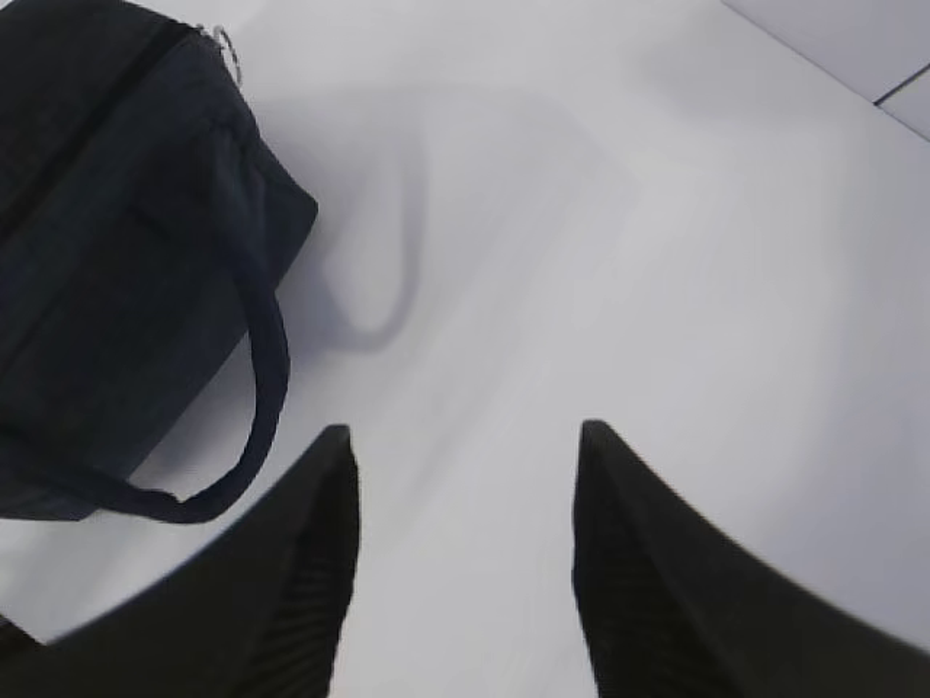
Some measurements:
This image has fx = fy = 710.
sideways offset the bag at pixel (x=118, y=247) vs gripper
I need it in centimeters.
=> Roughly 13.2 centimeters to the left.
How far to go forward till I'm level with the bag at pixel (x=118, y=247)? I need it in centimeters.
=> Approximately 17.4 centimeters.
